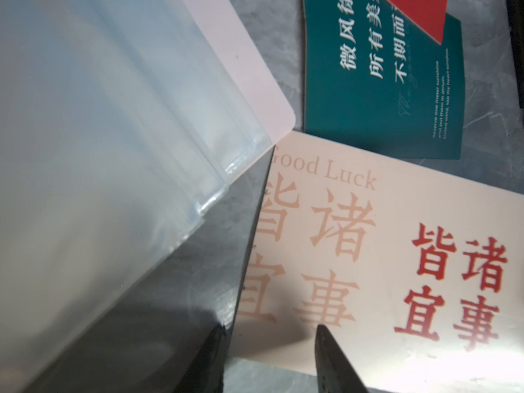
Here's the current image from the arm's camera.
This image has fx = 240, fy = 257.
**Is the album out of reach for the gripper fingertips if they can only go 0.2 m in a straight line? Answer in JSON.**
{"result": false}

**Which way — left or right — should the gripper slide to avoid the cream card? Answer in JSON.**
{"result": "left"}

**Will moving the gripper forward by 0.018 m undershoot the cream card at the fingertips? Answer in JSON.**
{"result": true}

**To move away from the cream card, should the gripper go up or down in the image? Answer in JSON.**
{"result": "down"}

